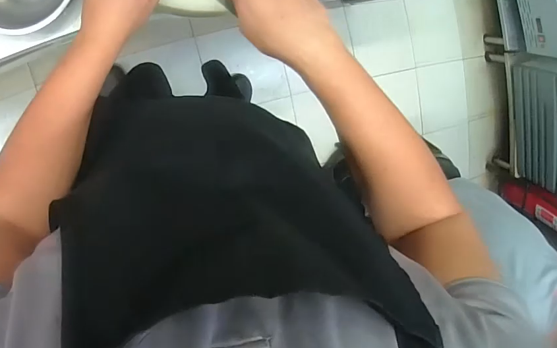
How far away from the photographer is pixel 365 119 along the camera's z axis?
1.208 ft

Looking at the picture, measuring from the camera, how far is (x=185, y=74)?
133.4 centimetres

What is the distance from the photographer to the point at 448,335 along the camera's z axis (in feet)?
0.699

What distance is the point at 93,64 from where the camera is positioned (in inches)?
15.32

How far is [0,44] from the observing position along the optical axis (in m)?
0.496

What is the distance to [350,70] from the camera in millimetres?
364

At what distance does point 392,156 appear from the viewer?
377 millimetres
